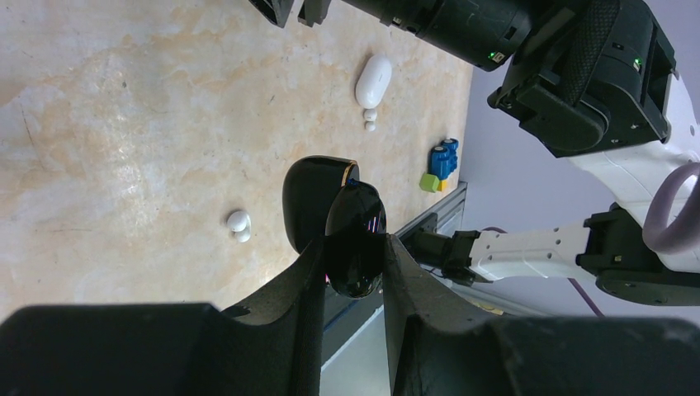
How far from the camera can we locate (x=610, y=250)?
1.176ft

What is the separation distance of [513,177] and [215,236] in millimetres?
734

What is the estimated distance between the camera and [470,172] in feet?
2.929

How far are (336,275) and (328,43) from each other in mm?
293

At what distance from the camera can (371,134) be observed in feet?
1.535

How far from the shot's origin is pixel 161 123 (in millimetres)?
238

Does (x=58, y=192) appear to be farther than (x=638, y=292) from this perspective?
No

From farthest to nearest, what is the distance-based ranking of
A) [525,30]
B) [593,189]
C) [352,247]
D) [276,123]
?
1. [593,189]
2. [276,123]
3. [525,30]
4. [352,247]

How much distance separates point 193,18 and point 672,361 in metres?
0.286

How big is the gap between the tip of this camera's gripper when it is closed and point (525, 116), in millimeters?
129

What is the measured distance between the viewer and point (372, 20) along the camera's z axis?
416 millimetres

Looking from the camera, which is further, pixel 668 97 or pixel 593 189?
pixel 593 189

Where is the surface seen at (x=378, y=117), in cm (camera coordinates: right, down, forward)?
(3.0, -10.7, 47.5)

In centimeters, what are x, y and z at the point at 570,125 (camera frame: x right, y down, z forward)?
(11.6, -3.9, 19.1)

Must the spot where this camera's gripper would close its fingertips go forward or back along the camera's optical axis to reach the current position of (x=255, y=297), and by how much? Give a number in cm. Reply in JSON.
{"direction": "back", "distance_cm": 6.4}

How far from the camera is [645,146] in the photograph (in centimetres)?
20.5

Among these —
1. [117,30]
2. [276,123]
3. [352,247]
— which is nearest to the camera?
[352,247]

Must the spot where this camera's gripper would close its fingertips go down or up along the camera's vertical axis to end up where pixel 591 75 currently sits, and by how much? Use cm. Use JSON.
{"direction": "up", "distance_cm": 8.0}

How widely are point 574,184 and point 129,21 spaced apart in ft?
2.723

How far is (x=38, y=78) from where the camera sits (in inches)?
7.12

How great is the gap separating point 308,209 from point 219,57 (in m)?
0.182

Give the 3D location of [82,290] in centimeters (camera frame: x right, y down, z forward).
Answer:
(-17.0, 5.8, 22.0)

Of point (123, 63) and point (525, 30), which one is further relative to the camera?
point (123, 63)

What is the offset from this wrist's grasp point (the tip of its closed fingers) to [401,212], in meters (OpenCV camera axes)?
(0.078, 0.005, 0.459)

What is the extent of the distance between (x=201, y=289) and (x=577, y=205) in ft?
2.574

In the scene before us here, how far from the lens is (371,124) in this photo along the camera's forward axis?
1.468ft

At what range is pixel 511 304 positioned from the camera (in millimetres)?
893
